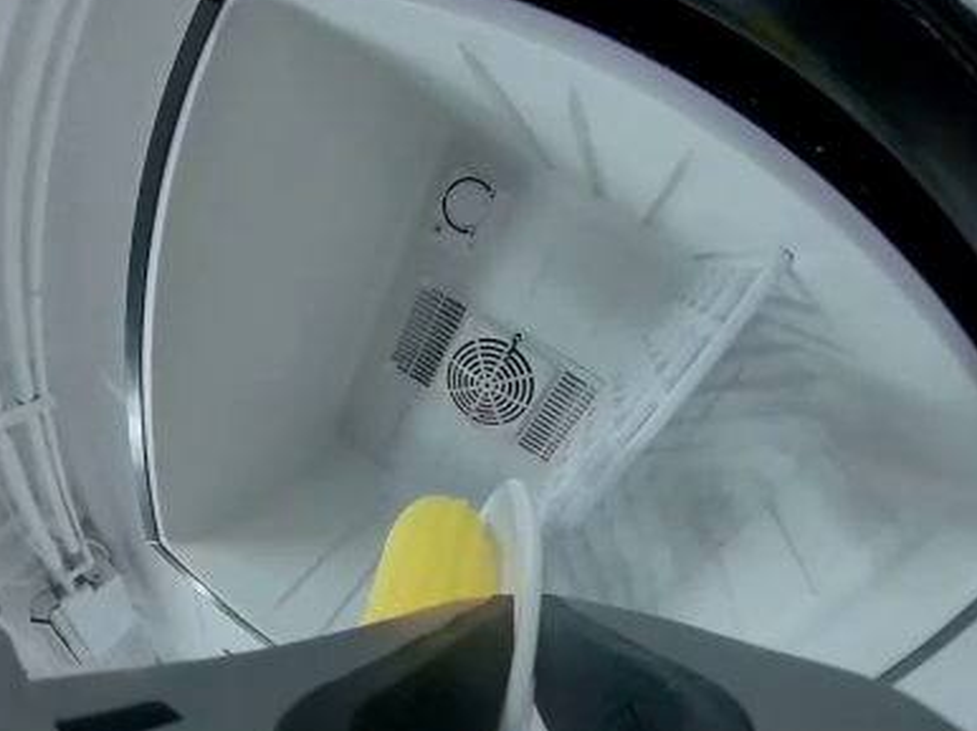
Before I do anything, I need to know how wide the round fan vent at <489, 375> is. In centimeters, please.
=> 8.0 centimeters.
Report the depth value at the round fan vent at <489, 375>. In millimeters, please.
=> 338 millimeters.
